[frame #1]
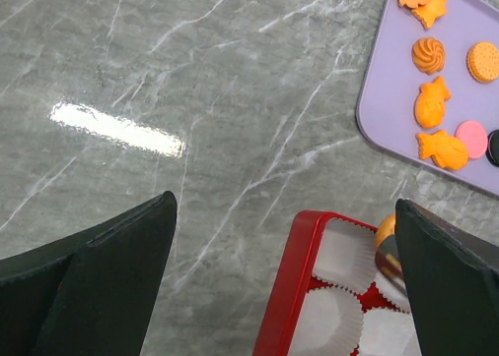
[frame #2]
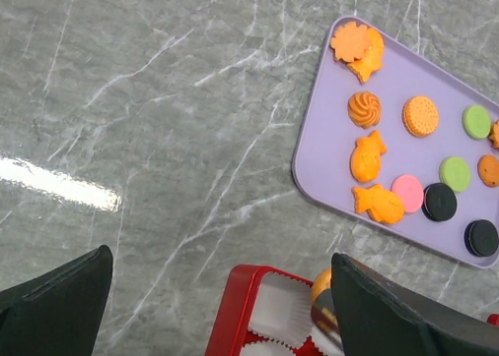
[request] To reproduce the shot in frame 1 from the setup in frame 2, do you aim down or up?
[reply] down
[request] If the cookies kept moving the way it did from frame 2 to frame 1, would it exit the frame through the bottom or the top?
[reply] the top
